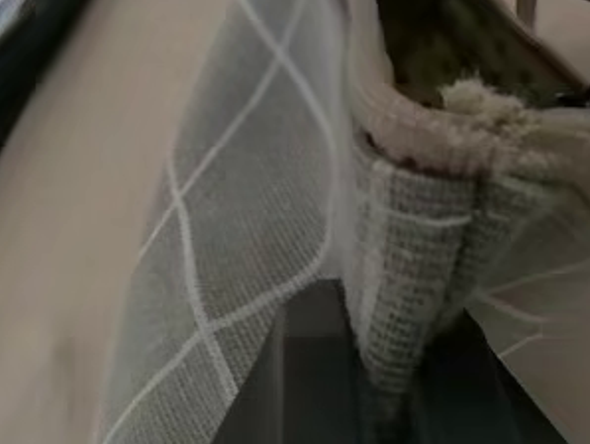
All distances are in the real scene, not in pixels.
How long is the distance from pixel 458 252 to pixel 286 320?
20mm

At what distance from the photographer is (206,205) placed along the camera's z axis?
14.3 centimetres

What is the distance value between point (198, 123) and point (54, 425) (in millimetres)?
151

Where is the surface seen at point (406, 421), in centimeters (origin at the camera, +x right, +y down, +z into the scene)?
(1.0, 1.8, 6.9)

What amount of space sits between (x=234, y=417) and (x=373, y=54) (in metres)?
0.036

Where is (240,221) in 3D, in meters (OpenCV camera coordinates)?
(-0.009, 0.000, 0.135)

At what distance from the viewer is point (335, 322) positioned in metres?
0.076

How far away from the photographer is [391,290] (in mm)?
69

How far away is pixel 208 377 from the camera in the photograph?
0.118 meters

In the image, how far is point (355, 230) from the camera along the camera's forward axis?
0.070 metres

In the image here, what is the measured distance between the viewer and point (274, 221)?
0.425 feet

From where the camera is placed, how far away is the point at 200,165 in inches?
5.91

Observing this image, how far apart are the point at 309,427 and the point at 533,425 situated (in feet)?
0.062

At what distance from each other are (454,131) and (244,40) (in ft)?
0.326

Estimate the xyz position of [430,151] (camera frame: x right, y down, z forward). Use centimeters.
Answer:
(1.1, -0.6, 6.3)

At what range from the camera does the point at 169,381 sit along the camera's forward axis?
0.406 ft

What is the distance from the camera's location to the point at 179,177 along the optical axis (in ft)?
0.510
